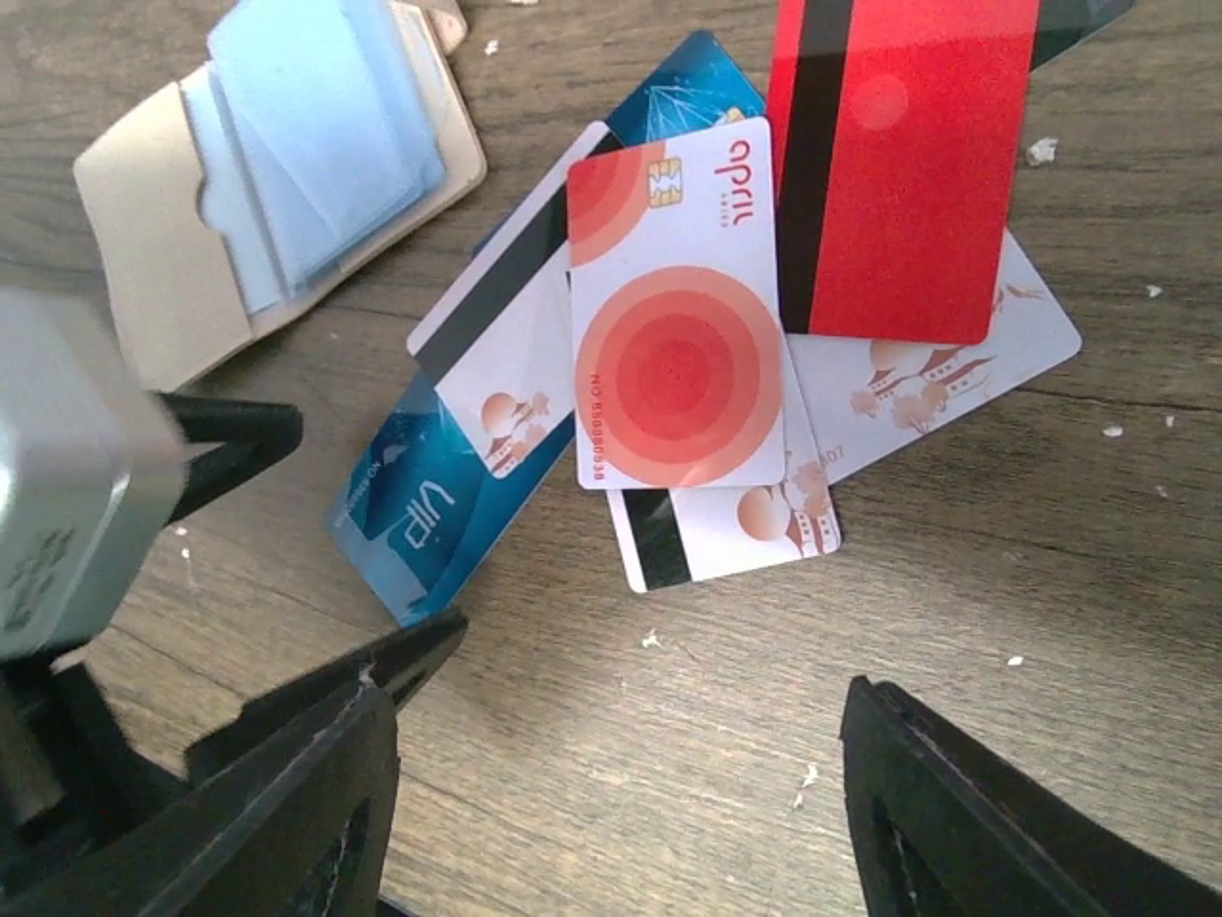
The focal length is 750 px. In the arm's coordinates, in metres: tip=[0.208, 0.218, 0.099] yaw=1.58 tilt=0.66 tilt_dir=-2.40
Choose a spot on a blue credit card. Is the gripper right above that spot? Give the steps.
Blue credit card: pixel (422, 514)
Going straight down, the gripper lands at: (792, 620)
Error right in the image ≈ -0.109 m
Error up in the image ≈ 0.022 m
Image right, in the arm's axes = (cos(yaw), sin(yaw)) = (cos(1.58), sin(1.58)) = (-0.009, 1.000)
Image up, in the arm's axes = (-sin(yaw), cos(yaw)) = (-1.000, -0.009)
Move = error right × image right + error up × image up = -0.109 × (-0.009, 1.000) + 0.022 × (-1.000, -0.009) = (-0.021, -0.109) m
Goal = tip + move = (0.208, 0.218) + (-0.021, -0.109) = (0.187, 0.109) m
Length of the move = √((-0.021)² + (-0.109)²) = 0.111 m
Lined up (within 0.02 m)? 0.111 ≥ 0.02, so no
